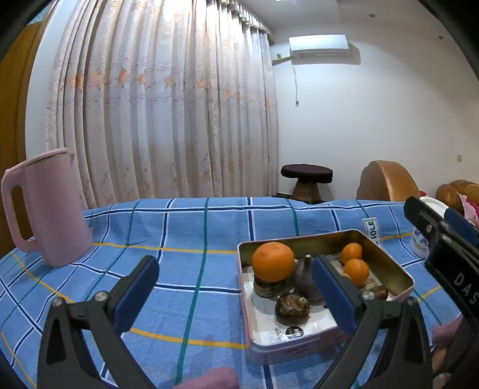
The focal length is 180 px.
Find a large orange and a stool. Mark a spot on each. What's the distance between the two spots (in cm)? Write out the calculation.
Large orange: pixel (273, 259), depth ≈ 18.4 cm
Stool: pixel (310, 176), depth ≈ 179.9 cm
Difference across the image ≈ 83.7 cm
Depth difference = 179.9 − 18.4 = 161.5 cm
Straight-line distance = √(difference across the image² + depth difference²) = √(83.7² + 161.5²) = 181.9 cm
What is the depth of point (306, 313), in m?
0.154
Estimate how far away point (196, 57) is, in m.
1.029
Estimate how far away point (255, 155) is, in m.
2.013
